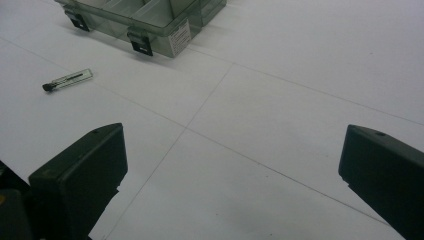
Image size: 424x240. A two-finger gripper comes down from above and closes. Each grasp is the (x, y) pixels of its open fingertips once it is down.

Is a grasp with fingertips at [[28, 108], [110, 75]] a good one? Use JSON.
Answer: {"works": false, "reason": "misses"}

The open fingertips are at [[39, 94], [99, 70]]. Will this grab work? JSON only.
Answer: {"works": true}

